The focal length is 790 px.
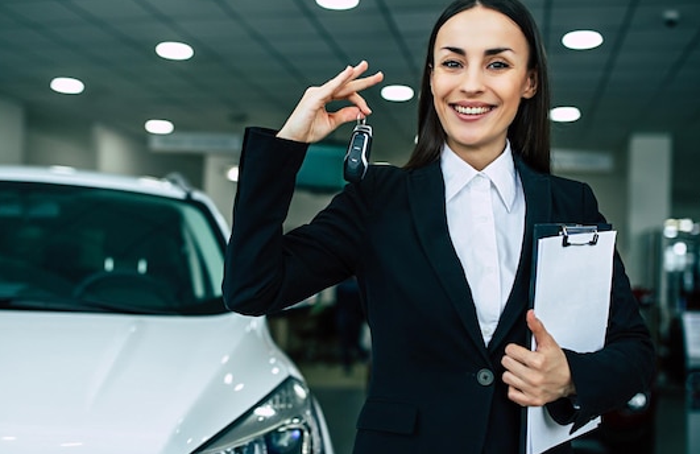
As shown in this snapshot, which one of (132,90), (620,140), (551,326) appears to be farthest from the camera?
(620,140)

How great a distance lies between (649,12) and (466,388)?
6.02 m

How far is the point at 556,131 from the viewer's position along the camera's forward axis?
1.76 metres

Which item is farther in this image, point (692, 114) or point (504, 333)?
point (692, 114)

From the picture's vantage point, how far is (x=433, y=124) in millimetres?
1258

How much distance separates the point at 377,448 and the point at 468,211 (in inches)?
14.1

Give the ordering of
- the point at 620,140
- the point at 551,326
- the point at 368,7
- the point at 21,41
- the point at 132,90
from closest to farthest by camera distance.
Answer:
the point at 551,326 < the point at 368,7 < the point at 21,41 < the point at 132,90 < the point at 620,140

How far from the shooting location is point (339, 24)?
6866 mm

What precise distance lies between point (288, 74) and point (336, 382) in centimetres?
346

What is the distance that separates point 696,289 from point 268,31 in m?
10.9

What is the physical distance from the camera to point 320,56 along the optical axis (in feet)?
26.1

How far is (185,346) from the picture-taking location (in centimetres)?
195

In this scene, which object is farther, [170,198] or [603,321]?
[170,198]

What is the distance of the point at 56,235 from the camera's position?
8.73ft

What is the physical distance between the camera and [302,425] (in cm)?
179

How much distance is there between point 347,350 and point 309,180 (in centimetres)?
279

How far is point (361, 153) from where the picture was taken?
108cm

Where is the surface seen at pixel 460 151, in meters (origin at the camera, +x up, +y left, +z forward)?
(0.12, -0.17, 1.21)

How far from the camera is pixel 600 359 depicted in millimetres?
1046

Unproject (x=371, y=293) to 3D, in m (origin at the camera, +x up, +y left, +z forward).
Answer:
(-0.10, -0.03, 1.14)

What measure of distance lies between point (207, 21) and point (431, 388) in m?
6.44

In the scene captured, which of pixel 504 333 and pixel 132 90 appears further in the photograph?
pixel 132 90

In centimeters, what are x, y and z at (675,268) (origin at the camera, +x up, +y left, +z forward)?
(-65, -510, 1234)
